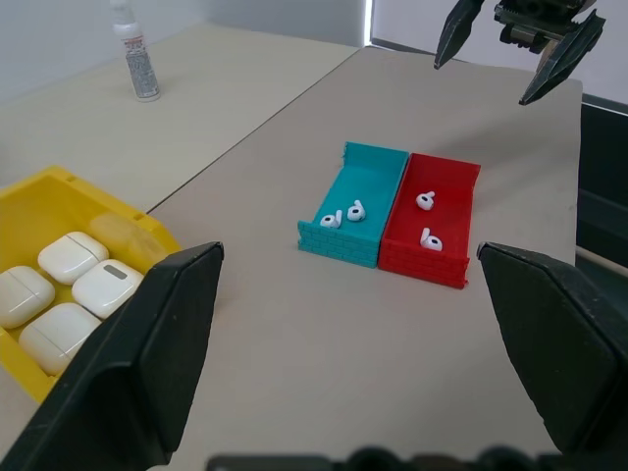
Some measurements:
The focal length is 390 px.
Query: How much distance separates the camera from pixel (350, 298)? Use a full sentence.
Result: Seen from the camera, pixel (350, 298) lies at a depth of 295 millimeters.
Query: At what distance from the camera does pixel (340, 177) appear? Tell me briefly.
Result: By my estimate, pixel (340, 177) is 411 millimeters from the camera.
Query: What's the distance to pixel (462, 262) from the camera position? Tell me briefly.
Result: Pixel (462, 262) has a depth from the camera of 284 millimeters.
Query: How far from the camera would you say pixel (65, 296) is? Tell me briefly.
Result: The depth of pixel (65, 296) is 295 millimeters.
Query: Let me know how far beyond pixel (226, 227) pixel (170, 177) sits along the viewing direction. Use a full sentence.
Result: The distance from the camera to pixel (170, 177) exceeds that to pixel (226, 227) by 63 millimeters.
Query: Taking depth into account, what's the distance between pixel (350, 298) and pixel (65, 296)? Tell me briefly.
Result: Pixel (350, 298) and pixel (65, 296) are 220 millimeters apart.
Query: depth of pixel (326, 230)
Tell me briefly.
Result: The depth of pixel (326, 230) is 315 millimeters.
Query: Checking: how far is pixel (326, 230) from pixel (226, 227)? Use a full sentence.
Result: The direct distance between pixel (326, 230) and pixel (226, 227) works out to 101 millimeters.
